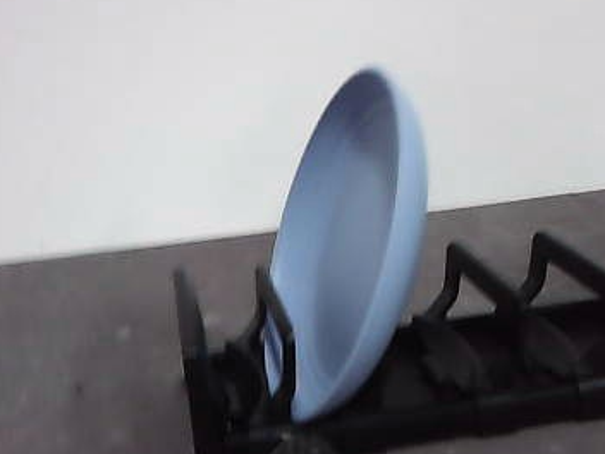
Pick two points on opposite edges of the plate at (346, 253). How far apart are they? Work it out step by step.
Actual span ≈ 17.4 cm
Opposite edges: (301, 420), (393, 83)
Apparent span = √((393 − 301)² + (420 − 83)²) = 349 px
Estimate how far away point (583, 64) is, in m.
0.771
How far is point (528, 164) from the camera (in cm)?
80.5
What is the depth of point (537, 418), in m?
0.434
